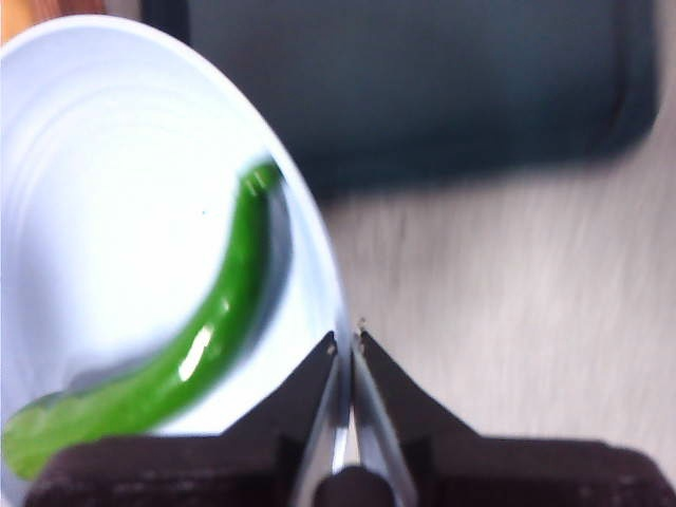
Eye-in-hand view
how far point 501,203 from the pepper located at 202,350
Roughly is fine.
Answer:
roughly 6 inches
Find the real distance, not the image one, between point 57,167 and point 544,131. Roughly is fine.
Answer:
roughly 8 inches
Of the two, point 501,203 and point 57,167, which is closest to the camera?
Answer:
point 57,167
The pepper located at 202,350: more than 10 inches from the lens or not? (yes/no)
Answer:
no
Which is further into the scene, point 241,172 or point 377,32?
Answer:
point 377,32
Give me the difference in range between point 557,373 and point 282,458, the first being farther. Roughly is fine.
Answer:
roughly 6 inches
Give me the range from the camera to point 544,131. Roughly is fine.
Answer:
roughly 8 inches
